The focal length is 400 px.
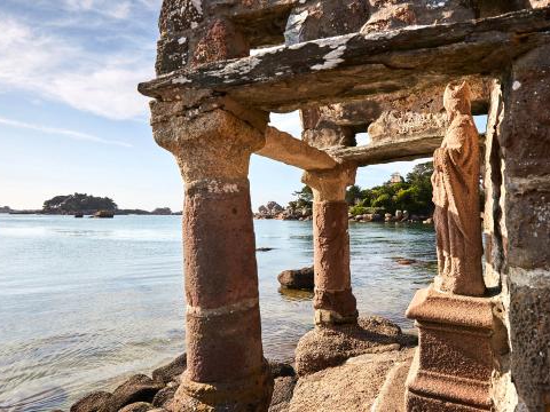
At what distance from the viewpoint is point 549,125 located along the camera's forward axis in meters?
1.65

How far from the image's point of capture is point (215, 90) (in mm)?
2533

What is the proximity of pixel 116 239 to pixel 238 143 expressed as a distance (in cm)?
4771

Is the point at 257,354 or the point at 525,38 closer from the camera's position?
the point at 525,38

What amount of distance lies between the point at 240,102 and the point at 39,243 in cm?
4655

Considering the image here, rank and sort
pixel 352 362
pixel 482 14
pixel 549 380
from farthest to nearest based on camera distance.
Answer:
pixel 352 362, pixel 482 14, pixel 549 380

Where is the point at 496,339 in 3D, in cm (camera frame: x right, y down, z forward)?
(152, 92, 268)

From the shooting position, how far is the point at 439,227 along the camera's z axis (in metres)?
3.36

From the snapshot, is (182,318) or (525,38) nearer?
(525,38)

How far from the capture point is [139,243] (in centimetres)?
4255

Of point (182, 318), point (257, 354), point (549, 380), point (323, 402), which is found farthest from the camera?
point (182, 318)

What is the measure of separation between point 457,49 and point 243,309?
208 cm

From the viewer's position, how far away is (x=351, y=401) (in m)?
4.07

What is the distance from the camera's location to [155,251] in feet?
110

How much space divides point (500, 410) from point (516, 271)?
136cm

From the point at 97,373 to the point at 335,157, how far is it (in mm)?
6134

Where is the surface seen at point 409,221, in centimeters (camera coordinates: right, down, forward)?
(1552, 178, 4549)

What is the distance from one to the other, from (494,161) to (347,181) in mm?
3942

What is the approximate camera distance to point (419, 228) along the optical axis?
37482 millimetres

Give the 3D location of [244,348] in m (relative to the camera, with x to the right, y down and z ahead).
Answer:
(-0.21, 1.00, 2.83)

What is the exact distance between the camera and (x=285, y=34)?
2692 millimetres

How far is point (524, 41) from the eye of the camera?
1.73 m
